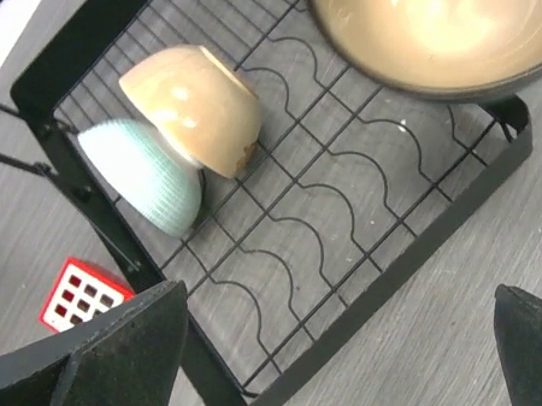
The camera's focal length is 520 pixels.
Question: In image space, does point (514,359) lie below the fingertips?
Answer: yes

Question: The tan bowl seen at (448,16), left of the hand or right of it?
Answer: right

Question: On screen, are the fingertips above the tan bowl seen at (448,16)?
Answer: no

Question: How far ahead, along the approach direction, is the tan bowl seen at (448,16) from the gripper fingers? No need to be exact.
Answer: approximately 14 centimetres

